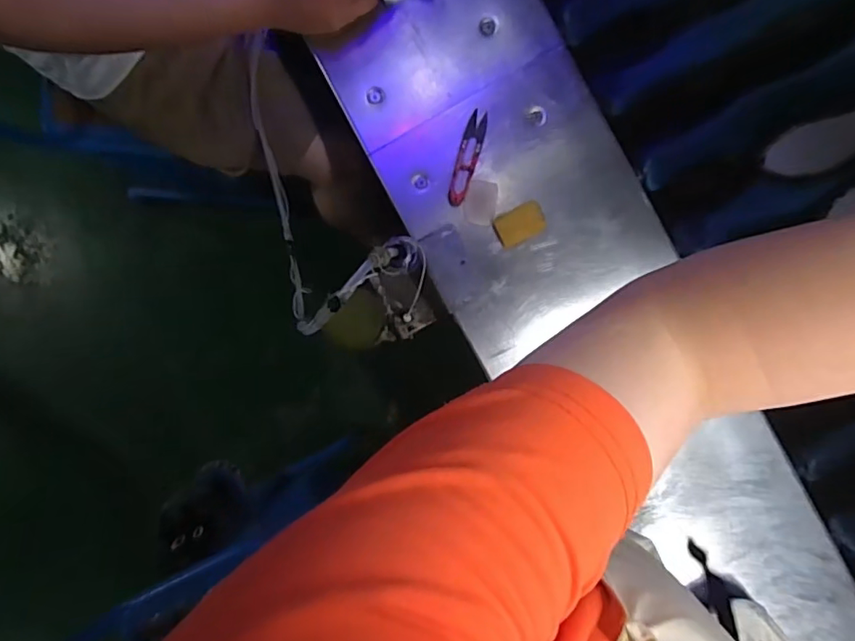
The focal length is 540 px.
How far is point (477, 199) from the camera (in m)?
0.576
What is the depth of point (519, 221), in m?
0.569
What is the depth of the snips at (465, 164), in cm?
57.6
